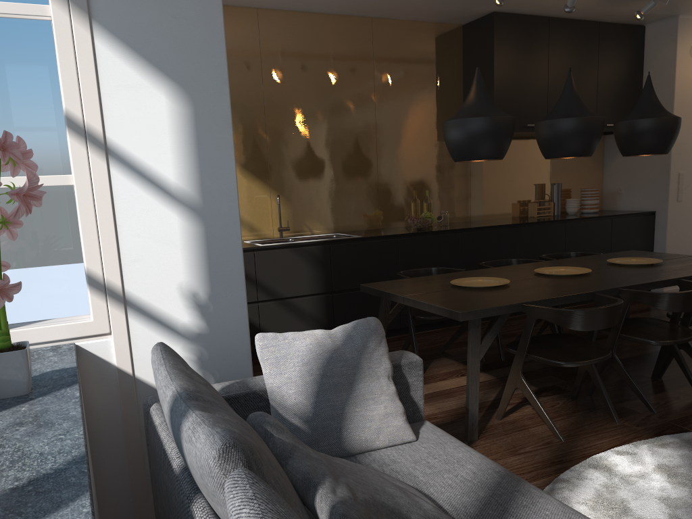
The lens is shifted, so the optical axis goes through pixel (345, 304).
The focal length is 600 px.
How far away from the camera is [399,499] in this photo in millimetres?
1443

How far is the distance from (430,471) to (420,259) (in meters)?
3.50

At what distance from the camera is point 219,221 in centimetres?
225

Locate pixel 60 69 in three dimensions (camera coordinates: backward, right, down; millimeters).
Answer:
(-1950, -932, -765)

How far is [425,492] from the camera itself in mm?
1690

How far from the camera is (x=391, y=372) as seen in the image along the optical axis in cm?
209

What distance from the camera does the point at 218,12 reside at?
2.14m

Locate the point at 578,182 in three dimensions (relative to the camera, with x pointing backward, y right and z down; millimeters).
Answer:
(-6748, 2629, -1374)

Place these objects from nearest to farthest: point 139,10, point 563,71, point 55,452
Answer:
1. point 55,452
2. point 139,10
3. point 563,71

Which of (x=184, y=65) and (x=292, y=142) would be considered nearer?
(x=184, y=65)

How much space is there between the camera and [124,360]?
85.6 inches

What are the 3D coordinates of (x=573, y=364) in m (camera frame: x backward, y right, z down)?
(-2.97, 1.13, 0.30)

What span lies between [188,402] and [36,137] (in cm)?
2050

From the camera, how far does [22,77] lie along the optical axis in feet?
60.1

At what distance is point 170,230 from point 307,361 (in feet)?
2.39

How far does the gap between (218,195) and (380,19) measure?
12.9 feet

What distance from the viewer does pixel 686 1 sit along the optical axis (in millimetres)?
5393

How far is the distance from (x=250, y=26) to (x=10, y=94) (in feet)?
55.7

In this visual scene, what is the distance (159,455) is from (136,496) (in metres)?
0.76

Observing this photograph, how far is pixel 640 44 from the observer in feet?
20.3

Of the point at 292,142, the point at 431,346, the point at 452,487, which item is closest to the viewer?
the point at 452,487

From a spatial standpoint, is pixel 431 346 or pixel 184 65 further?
pixel 431 346

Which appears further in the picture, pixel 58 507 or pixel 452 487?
pixel 452 487
